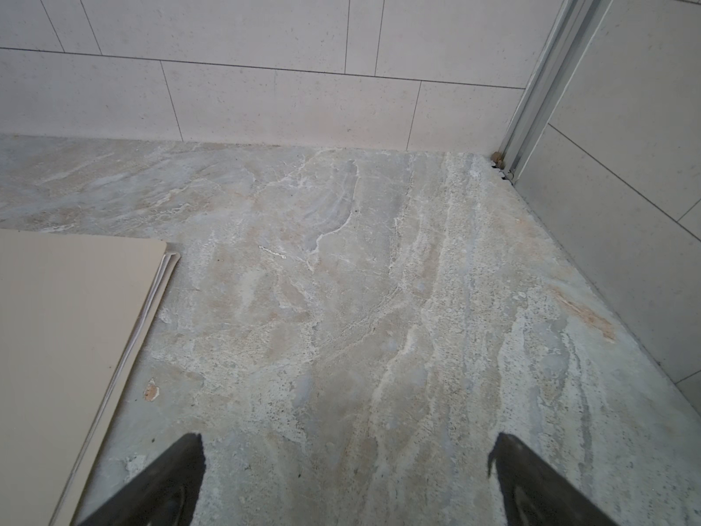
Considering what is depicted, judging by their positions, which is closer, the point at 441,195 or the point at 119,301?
the point at 119,301

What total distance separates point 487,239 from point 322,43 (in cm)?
28.0

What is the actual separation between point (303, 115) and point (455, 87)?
20.4 centimetres

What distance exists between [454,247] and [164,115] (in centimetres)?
36.8

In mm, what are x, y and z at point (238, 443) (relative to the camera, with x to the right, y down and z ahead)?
(-61, 92, 155)

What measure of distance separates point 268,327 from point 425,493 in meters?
0.133

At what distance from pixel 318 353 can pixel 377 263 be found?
97 millimetres

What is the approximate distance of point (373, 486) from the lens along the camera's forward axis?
0.148 meters

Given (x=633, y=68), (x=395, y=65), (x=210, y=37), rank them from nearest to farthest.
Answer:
(x=633, y=68)
(x=210, y=37)
(x=395, y=65)

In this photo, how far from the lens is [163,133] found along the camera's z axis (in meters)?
0.375

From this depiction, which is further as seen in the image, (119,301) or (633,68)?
(633,68)

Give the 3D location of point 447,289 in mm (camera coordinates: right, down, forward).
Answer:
(81, 22, 247)

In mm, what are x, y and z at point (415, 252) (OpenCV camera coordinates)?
(60, -8, 276)

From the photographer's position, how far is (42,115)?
34.2 centimetres

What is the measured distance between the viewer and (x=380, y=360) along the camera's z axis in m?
0.197

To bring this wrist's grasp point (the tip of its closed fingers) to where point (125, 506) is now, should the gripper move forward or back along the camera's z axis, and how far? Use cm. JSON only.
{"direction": "back", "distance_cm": 2.9}

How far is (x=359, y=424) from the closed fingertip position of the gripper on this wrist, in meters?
0.084

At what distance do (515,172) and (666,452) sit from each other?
332 mm

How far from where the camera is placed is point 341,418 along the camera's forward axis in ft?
0.555

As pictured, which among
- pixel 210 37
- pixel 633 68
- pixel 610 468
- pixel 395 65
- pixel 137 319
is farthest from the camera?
pixel 395 65

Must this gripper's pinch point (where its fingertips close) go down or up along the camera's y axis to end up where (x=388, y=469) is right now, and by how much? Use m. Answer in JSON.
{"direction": "down", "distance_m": 0.048}

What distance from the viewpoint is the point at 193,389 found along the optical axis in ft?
0.566

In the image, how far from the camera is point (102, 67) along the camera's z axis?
32.8 centimetres

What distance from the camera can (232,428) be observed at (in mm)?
160

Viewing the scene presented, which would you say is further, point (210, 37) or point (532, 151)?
point (532, 151)

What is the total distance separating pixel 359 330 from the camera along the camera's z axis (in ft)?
0.694

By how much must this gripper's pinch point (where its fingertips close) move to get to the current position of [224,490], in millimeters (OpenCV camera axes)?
(-60, 50, 49)
